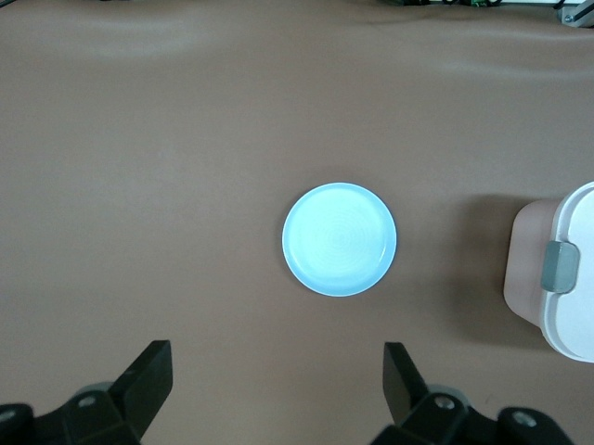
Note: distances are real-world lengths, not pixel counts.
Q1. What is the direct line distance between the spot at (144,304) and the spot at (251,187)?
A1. Around 26.9 centimetres

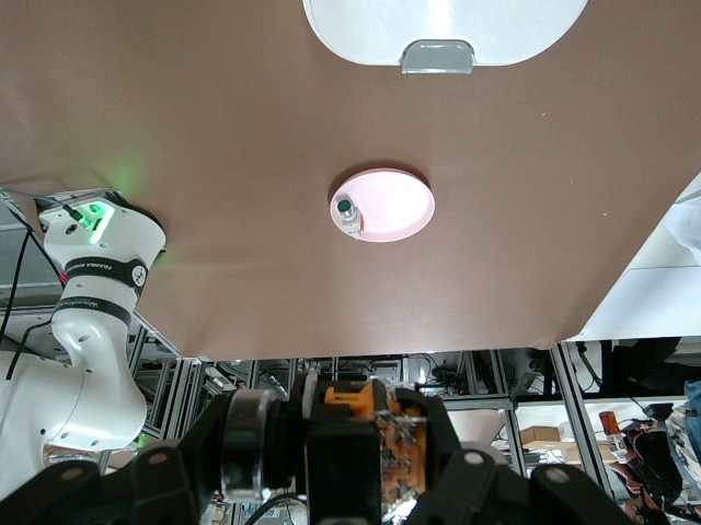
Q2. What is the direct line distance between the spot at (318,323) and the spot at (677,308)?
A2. Around 94.3 centimetres

